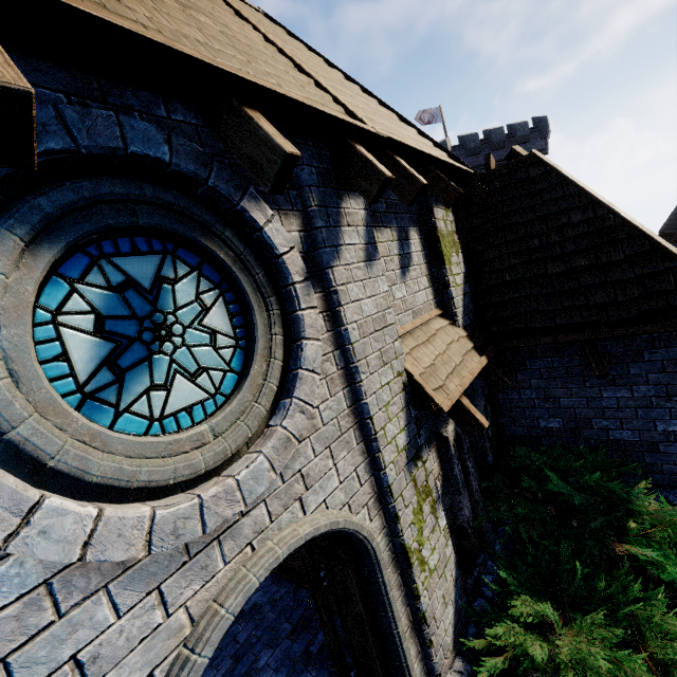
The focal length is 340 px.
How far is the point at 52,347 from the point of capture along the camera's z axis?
5.88 ft

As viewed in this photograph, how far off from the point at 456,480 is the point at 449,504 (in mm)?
343

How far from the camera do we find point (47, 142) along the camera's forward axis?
1652 millimetres

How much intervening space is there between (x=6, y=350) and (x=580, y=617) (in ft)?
17.6

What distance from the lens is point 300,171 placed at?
302 cm

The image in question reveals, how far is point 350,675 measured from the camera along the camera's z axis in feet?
11.3

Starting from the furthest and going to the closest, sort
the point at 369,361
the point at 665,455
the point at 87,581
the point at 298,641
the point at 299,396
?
the point at 665,455, the point at 298,641, the point at 369,361, the point at 299,396, the point at 87,581

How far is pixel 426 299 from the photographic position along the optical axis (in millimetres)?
5172

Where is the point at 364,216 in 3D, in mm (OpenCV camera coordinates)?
(283, -1334, 3695)

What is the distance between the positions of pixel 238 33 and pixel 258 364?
3.11 metres

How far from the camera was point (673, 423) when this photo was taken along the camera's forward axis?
16.7 feet

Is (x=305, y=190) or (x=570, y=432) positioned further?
(x=570, y=432)

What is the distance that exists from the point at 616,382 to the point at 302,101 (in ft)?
19.8

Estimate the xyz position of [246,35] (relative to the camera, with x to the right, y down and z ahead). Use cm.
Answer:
(-91, -301, 337)

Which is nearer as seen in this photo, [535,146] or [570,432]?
[570,432]

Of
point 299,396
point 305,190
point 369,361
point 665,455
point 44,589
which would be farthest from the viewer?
point 665,455

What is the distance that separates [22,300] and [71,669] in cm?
169

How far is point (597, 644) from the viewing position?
3.32 meters

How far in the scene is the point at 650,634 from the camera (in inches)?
138

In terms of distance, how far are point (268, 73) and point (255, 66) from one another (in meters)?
0.13

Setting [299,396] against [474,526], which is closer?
[299,396]

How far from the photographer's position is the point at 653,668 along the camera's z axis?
3318mm

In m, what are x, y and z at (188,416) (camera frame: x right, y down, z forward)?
(-1.02, 0.53, 2.30)
